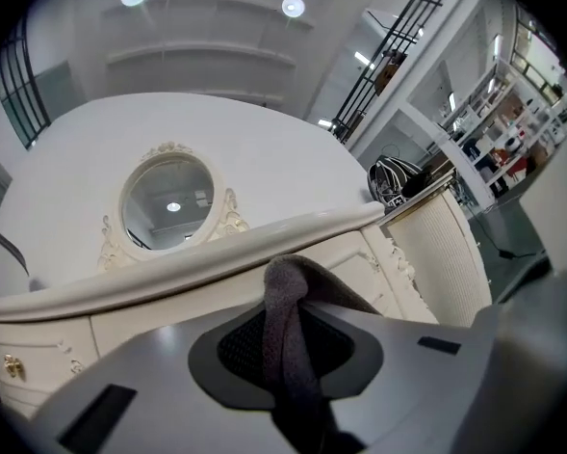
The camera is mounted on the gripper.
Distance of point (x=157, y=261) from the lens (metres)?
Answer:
approximately 0.103 metres
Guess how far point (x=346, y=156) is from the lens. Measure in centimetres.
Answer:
approximately 136.0 centimetres
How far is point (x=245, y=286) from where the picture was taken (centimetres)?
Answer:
approximately 13.0 centimetres
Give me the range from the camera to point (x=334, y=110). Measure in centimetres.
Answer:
approximately 351.5 centimetres
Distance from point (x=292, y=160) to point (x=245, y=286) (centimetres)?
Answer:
approximately 97.7 centimetres
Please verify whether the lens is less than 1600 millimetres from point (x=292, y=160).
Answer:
yes
